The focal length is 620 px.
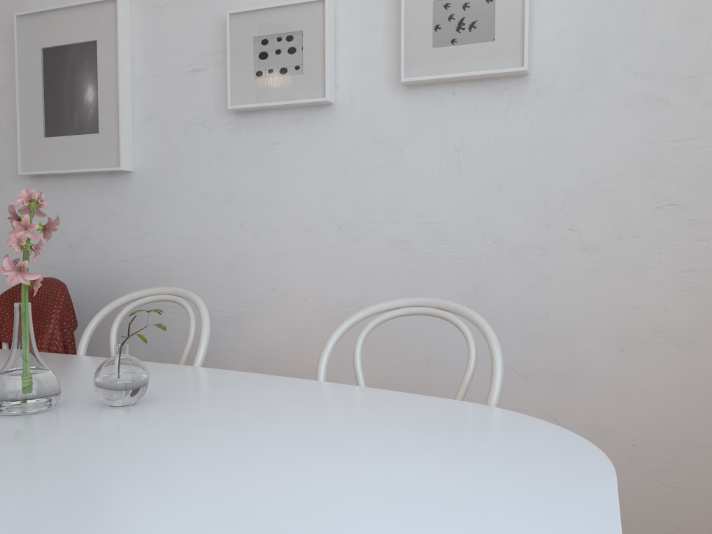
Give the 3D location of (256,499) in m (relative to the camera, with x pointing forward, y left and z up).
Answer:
(0.63, 0.10, -0.24)

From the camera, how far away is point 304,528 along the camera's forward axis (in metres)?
0.56

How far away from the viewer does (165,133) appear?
190 centimetres

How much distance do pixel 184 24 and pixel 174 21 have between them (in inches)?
1.6

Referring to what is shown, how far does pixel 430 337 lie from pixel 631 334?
48 cm

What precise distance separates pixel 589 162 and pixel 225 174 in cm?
100

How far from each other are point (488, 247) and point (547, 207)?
0.17 m

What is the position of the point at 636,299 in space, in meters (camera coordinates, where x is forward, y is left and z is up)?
(1.44, -0.65, -0.08)

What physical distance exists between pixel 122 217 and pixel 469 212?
1.10m

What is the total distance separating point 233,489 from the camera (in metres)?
0.65

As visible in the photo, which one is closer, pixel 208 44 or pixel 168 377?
pixel 168 377

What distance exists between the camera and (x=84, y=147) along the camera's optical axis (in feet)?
6.41

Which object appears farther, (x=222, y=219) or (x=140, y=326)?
(x=140, y=326)

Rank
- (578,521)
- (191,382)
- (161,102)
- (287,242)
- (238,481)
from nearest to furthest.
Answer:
(578,521) < (238,481) < (191,382) < (287,242) < (161,102)

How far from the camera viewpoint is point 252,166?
70.7 inches

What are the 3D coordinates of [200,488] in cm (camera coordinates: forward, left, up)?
(66, 17, -24)

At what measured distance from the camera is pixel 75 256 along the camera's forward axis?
2.05m

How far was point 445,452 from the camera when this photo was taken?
77 centimetres

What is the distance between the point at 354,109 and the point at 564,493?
1245 mm

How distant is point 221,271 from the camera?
1.85 m

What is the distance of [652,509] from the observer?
1.45m

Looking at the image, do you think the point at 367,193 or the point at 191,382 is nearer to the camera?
the point at 191,382

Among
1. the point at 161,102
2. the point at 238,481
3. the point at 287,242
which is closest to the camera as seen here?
the point at 238,481
